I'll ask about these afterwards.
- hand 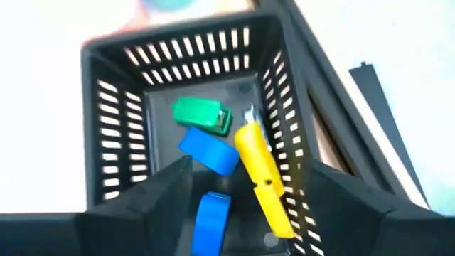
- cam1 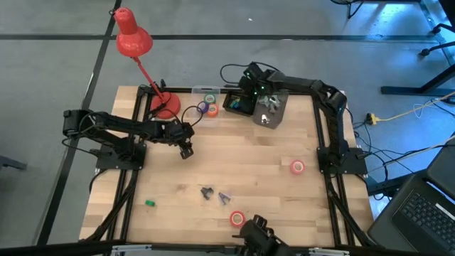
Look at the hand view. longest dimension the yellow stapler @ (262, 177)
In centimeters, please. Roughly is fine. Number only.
7
